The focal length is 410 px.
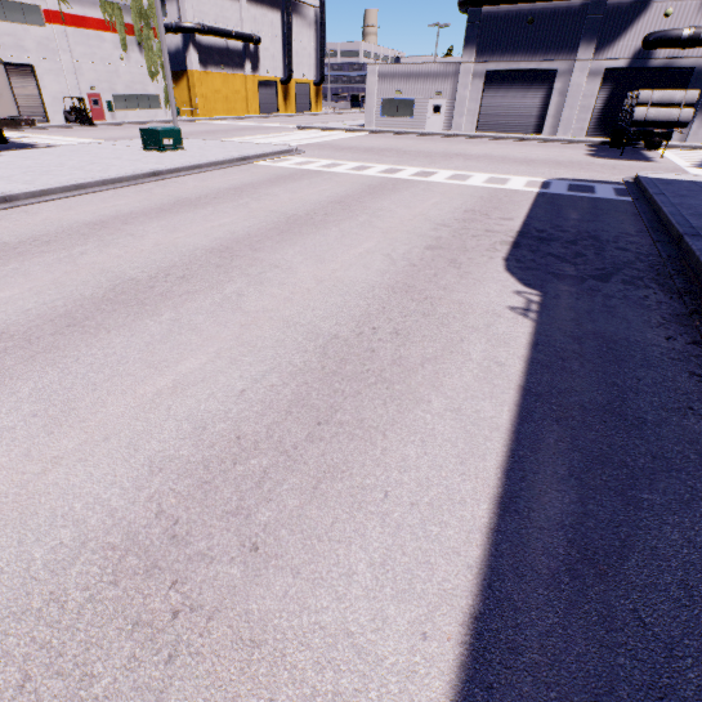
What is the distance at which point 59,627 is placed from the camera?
7.65 feet

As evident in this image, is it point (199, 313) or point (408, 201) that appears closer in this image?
point (199, 313)

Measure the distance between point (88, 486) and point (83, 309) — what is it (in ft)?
11.1

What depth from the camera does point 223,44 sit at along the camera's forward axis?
49.2 metres

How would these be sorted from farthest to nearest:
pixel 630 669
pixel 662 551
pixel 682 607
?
1. pixel 662 551
2. pixel 682 607
3. pixel 630 669

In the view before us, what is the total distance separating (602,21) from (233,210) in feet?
106

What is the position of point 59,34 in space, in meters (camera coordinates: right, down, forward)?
(-25.15, -27.38, 32.69)

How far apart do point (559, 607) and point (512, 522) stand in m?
0.57

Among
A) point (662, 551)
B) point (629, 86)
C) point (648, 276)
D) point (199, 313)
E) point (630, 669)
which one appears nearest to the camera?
point (630, 669)

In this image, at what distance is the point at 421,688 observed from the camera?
2244 mm

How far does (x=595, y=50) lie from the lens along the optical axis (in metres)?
28.5

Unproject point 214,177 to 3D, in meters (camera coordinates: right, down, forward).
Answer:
(-5.11, -6.50, 14.73)

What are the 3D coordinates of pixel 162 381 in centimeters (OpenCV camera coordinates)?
(-200, 32, 427)

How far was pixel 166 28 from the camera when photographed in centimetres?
4362

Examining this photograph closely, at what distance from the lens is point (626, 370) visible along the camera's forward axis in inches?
192

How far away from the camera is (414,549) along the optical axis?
288cm

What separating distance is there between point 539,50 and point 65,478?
126 feet

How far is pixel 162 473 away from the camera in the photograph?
328cm

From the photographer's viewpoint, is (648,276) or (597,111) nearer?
(648,276)

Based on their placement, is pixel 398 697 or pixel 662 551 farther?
pixel 662 551

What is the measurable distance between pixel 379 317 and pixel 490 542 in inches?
131

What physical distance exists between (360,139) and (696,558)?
102 ft

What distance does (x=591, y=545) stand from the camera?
3.00 meters
